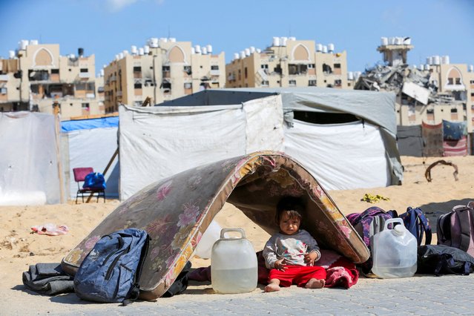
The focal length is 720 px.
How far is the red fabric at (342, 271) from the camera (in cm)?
570.3
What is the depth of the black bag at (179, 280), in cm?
554.1
